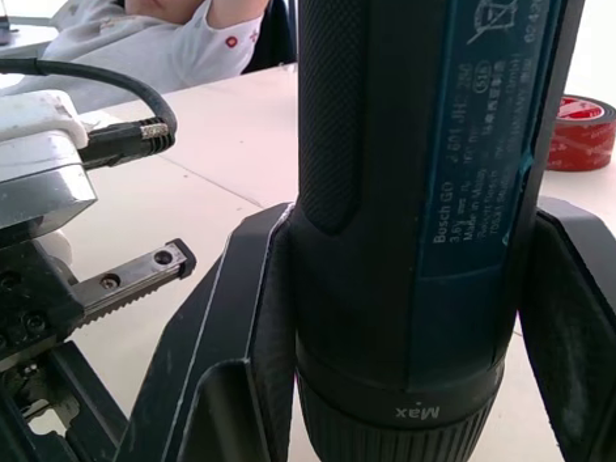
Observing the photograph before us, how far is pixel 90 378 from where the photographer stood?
0.149 meters

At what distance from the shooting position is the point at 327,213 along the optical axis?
0.070 meters

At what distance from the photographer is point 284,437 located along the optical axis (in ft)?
0.250

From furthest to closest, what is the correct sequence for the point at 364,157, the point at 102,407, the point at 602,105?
the point at 602,105 → the point at 102,407 → the point at 364,157

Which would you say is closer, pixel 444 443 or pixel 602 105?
pixel 444 443

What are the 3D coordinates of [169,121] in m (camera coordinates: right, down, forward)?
(-0.035, -0.028, 0.132)

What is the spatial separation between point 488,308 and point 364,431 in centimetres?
3.0

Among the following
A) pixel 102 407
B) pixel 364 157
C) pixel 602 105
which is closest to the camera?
pixel 364 157

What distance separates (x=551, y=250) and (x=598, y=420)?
2.2 cm

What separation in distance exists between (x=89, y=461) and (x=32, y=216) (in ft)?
0.230

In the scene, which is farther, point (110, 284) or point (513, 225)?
point (110, 284)

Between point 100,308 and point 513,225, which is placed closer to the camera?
point 513,225

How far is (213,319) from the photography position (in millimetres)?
65

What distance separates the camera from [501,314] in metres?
0.075

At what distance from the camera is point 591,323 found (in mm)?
60

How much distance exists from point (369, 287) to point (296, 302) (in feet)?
0.055

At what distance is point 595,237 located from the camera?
6.9 centimetres

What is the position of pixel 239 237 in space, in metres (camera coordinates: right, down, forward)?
(-0.010, 0.001, 0.081)

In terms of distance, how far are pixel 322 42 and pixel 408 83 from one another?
0.039 feet

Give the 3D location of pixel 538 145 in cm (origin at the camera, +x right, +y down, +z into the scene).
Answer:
(3.0, -1.1, 6.3)

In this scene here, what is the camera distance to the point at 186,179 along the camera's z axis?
486 mm

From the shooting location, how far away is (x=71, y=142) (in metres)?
0.100

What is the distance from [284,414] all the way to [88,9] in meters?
1.139
